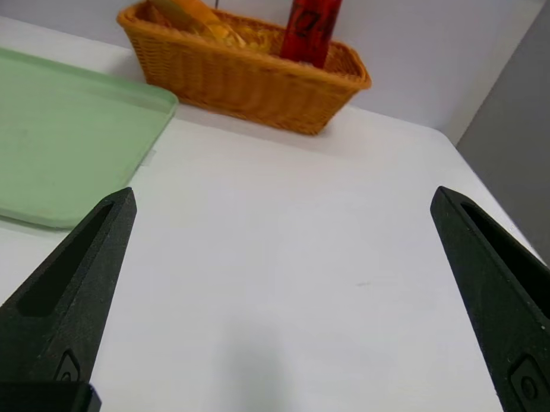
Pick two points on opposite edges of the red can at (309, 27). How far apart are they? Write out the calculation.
True size ≈ 5.3 cm
Opposite edges: (288, 22), (332, 34)
Size in pixels = √((332 - 288)² + (34 - 22)²) = 46 px
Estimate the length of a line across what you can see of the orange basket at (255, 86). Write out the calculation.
True size ≈ 25.2 cm
Opposite edges: (129, 38), (352, 95)
Size in pixels = √((352 - 129)² + (95 - 38)²) = 230 px
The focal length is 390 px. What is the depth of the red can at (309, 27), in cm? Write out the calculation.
Depth = focal length × true size / size in pixels = 390 × 5.3 / 46 = 44.9 cm
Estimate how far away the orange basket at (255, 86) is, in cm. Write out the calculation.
Depth = focal length × true size / size in pixels = 390 × 25.2 / 230 = 42.7 cm
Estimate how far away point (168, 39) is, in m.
0.395
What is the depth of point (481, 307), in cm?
9.0
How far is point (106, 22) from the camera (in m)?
0.577
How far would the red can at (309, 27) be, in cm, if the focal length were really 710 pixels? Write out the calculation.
Depth = focal length × true size / size in pixels = 710 × 5.3 / 46 = 81.8 cm
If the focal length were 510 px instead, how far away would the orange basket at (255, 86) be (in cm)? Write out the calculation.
Depth = focal length × true size / size in pixels = 510 × 25.2 / 230 = 55.9 cm
